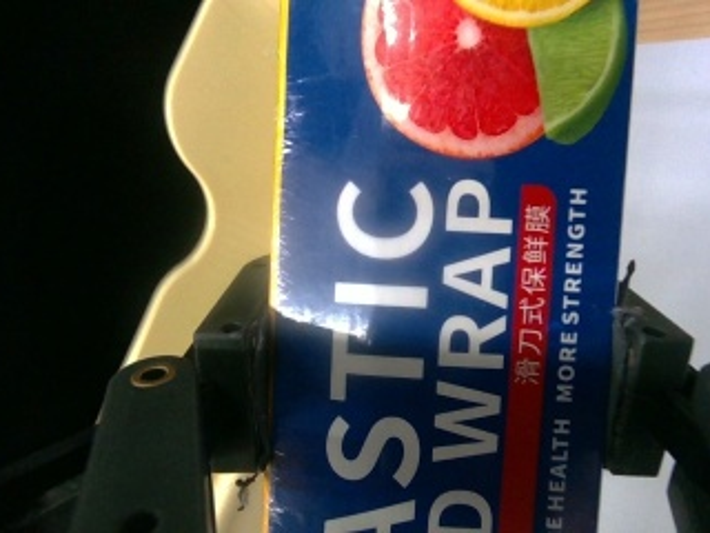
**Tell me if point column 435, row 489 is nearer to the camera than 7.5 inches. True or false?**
True

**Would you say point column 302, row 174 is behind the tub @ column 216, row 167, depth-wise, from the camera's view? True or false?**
False

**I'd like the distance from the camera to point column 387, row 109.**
The camera is 7.3 centimetres from point column 387, row 109.

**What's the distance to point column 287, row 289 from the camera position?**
7.7 centimetres.

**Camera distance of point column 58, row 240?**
I'd say 80.5 centimetres.

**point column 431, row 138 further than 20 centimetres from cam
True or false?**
False

